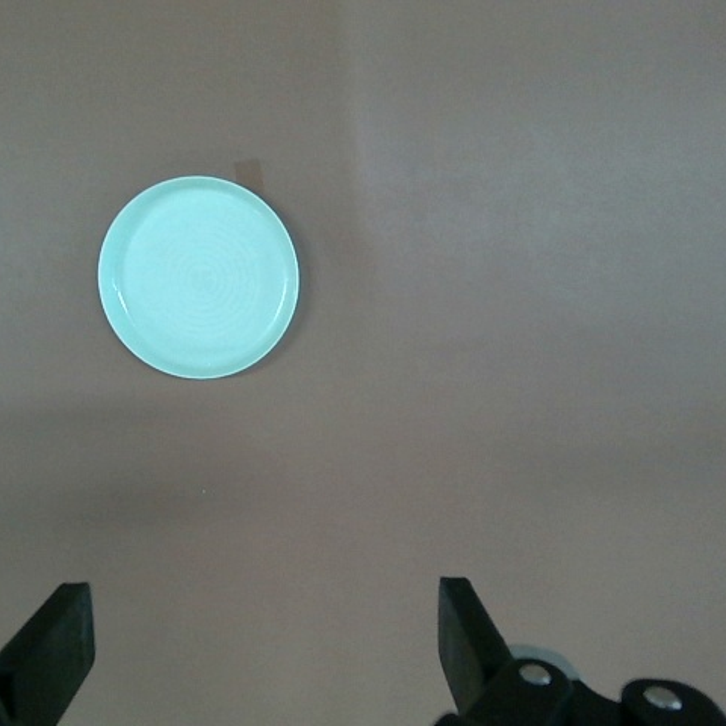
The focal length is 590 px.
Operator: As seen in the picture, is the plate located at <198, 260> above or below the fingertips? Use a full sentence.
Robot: In the picture, the plate located at <198, 260> is above the fingertips.
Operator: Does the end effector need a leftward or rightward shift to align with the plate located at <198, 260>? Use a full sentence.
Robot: Relative to the gripper, the plate located at <198, 260> is on the left.
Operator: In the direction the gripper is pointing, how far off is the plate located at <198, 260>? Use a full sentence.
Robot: The forward offset of the plate located at <198, 260> from the gripper's fingertips along the tool axis is 0.399 meters.
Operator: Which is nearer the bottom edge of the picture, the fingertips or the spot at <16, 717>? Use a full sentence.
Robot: The spot at <16, 717> is nearer the bottom of the picture than the fingertips.
